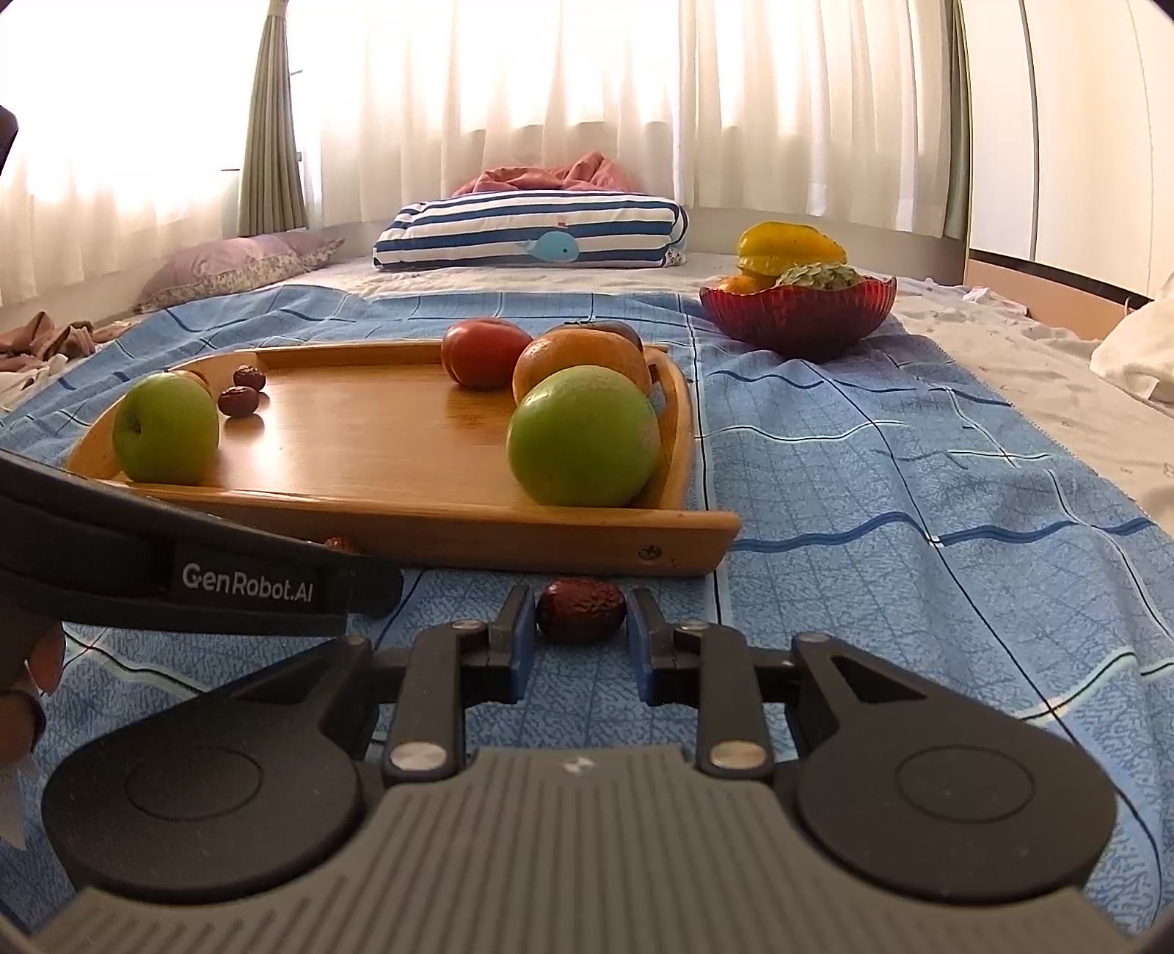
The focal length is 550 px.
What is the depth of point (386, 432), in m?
0.29
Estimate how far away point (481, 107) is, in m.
1.44
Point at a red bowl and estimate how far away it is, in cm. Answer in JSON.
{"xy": [792, 319], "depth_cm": 46.5}
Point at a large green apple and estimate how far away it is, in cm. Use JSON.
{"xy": [585, 435], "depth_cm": 18.9}
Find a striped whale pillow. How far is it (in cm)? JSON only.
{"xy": [605, 230], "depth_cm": 104.1}
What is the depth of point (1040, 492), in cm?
21.6
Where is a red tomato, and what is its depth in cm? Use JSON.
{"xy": [478, 349], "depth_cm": 33.9}
